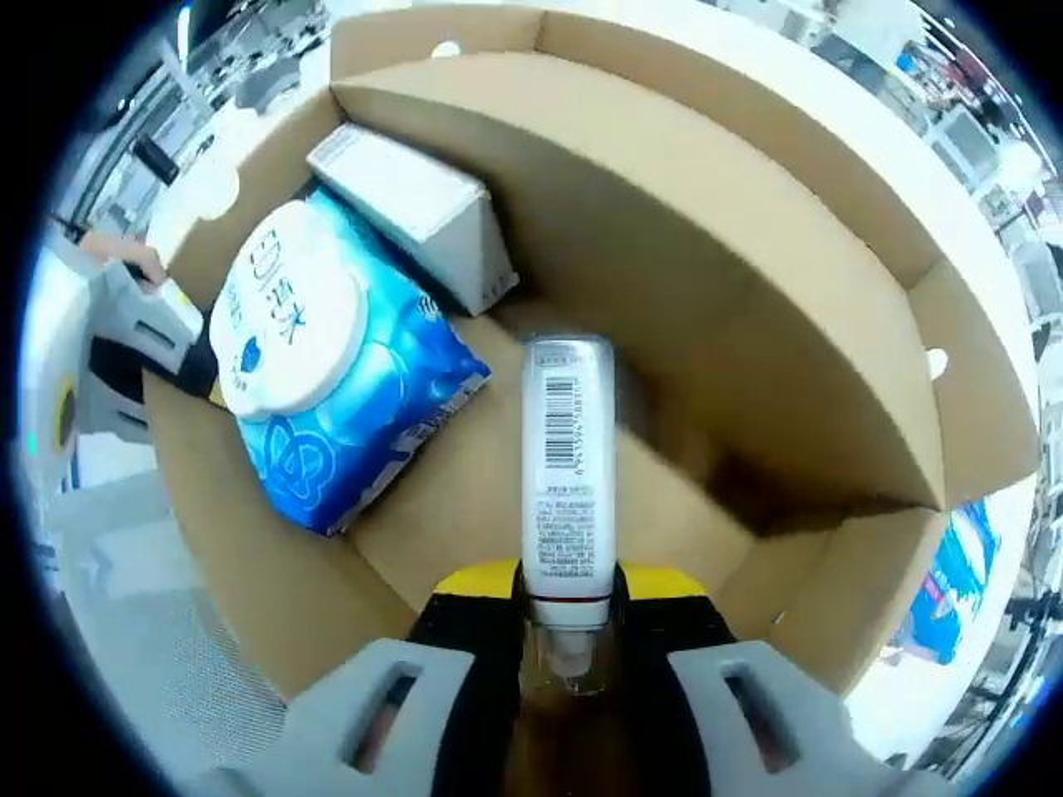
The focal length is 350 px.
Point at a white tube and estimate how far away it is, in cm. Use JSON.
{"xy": [570, 402], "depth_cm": 9.9}
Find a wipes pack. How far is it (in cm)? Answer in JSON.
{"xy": [344, 366], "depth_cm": 9.1}
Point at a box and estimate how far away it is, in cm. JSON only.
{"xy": [685, 216], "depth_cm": 6.0}
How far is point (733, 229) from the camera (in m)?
0.060
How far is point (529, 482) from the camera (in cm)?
9.8
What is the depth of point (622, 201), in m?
0.069
